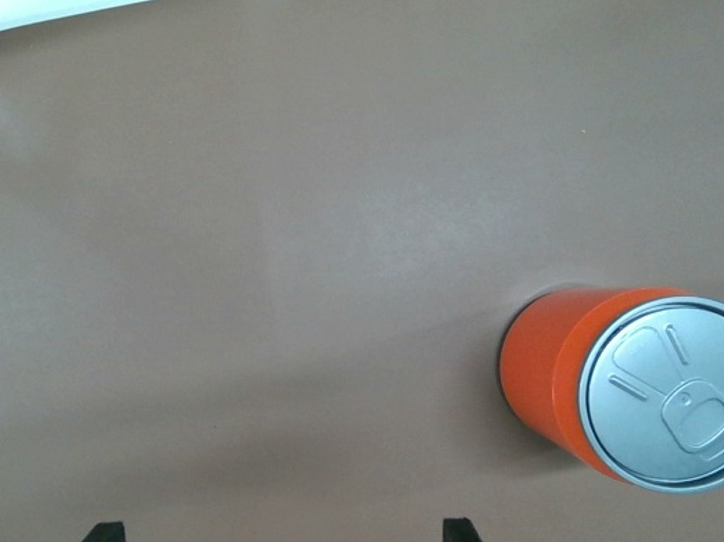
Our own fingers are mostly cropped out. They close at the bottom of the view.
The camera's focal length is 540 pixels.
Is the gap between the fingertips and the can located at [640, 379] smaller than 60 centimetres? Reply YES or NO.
YES
